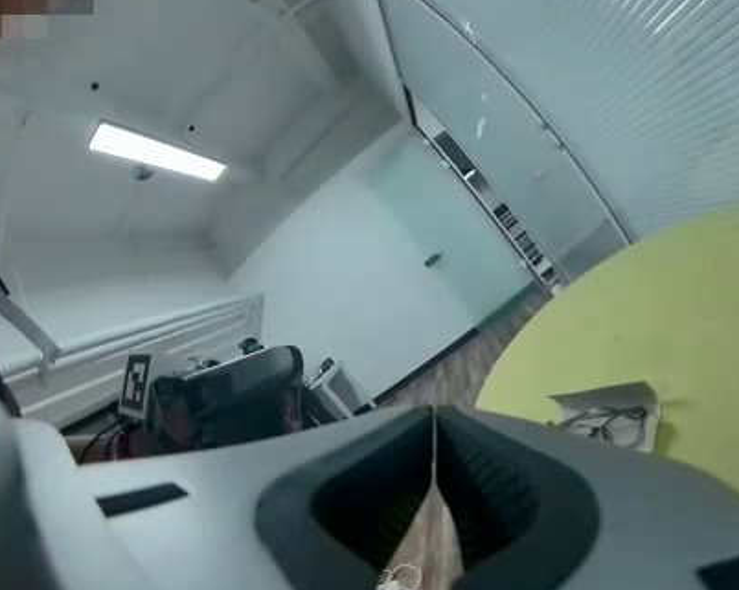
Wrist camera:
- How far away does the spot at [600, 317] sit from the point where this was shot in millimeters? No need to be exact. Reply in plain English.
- About 466 millimetres.
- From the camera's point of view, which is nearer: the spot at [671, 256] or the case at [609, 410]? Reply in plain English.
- Should be the case at [609, 410].
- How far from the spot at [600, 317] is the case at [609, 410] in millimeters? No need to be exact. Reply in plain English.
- Straight line: 277 millimetres.
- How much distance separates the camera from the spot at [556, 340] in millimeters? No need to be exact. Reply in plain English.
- It's roughly 544 millimetres from the lens.
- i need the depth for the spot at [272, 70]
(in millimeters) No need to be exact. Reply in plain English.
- The spot at [272, 70] sits about 2306 millimetres away.
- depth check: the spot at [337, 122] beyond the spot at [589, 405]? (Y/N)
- Y.
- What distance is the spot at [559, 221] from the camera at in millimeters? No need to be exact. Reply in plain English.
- I'd estimate 1214 millimetres.
